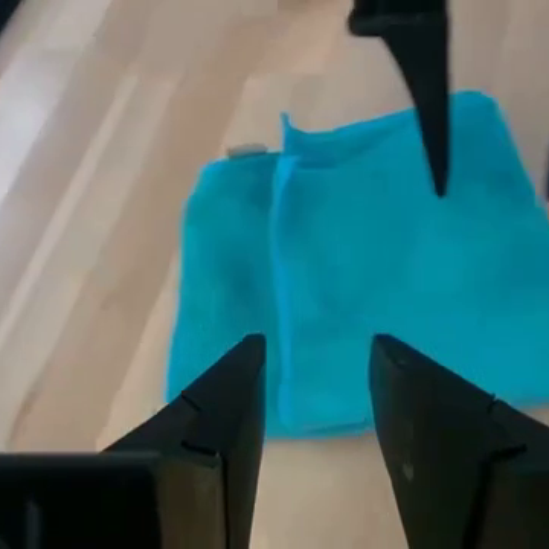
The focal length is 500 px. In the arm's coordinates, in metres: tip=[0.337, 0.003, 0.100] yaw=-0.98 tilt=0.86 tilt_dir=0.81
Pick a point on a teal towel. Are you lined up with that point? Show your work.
Teal towel: pixel (336, 258)
Where the gripper would land if it went straight down: (361, 443)
Gap right in the picture ≈ -0.004 m
Gap up in the picture ≈ 0.077 m
Picture right, in the arm's axes = (cos(yaw), sin(yaw)) = (cos(-0.98), sin(-0.98)) = (0.557, -0.830)
Picture up, in the arm's axes = (-sin(yaw), cos(yaw)) = (0.830, 0.557)
Move = gap right × picture right + gap up × picture up = -0.004 × (0.557, -0.830) + 0.077 × (0.830, 0.557) = (0.062, 0.046) m
Goal = tip + move = (0.337, 0.003) + (0.062, 0.046) = (0.399, 0.049) m
Length of the move = √(0.062² + 0.046²) = 0.077 m
Lined up (within 0.02 m)? 0.077 ≥ 0.02, so no
